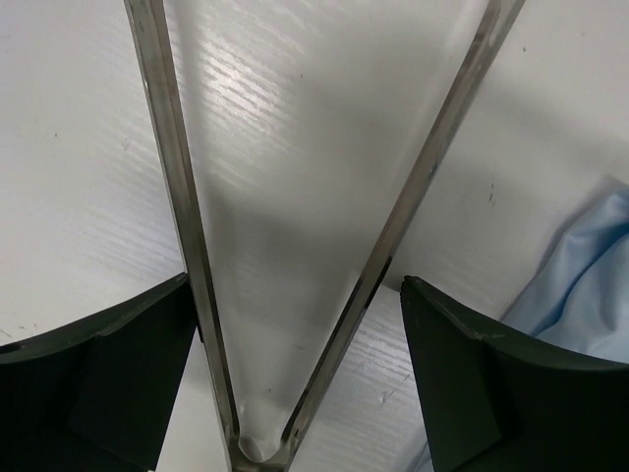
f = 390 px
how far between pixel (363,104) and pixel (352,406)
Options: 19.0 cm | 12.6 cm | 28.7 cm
12.6 cm
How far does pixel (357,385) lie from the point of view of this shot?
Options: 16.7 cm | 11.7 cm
16.7 cm
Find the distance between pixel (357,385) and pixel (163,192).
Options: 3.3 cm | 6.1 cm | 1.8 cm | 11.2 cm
11.2 cm
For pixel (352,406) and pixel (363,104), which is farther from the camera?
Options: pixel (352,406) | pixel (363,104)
pixel (352,406)
